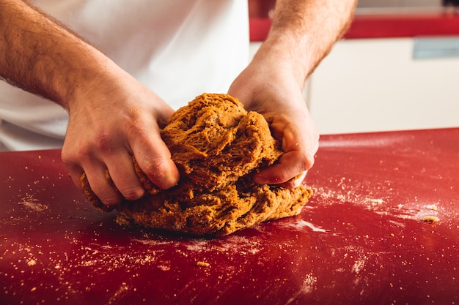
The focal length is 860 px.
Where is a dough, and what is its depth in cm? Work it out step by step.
Position in the image: (213, 172)
Opposite edges: (99, 208), (277, 146)
Span in pixels = √((277 - 99)² + (208 - 146)²) = 188 px
True span ≈ 19.0 cm
Depth = focal length · true span / span in pixels = 860 · 19.0 / 188 = 86.9 cm
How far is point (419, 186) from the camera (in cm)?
101.9
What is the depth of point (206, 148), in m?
0.856
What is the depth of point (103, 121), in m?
0.854
